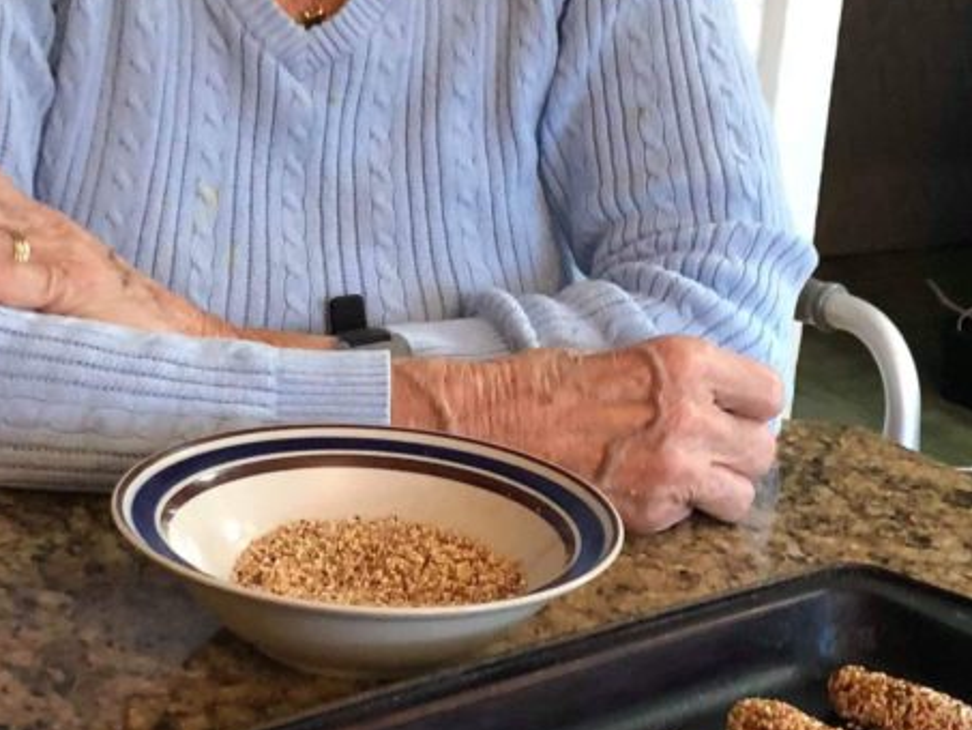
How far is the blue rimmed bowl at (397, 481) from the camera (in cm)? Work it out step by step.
Edge pixels: (116, 532), (624, 532)
Physical size ≈ 26.7 cm
Size in the image = 624 − 116 = 508 px
Focal length ≈ 2080 px
Depth = focal length × physical size / size in the image = 2080 × 26.7 / 508 = 109.3 cm
